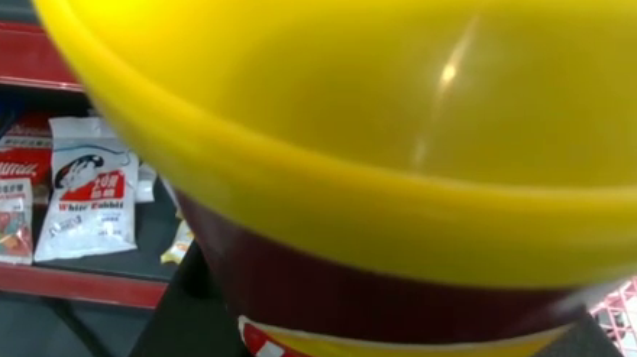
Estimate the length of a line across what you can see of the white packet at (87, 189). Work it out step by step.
Actual size ≈ 11.4 cm
Edges: (53, 188), (134, 191)
Size in pixels = √((134 - 53)² + (191 - 188)²) = 81 px
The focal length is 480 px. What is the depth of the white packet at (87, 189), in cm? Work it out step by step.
Depth = focal length × actual size / size in pixels = 480 × 11.4 / 81 = 67.6 cm
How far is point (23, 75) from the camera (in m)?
0.31
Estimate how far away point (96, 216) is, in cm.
66.3
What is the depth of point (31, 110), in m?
0.81
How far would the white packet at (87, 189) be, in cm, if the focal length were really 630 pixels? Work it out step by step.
Depth = focal length × actual size / size in pixels = 630 × 11.4 / 81 = 88.7 cm
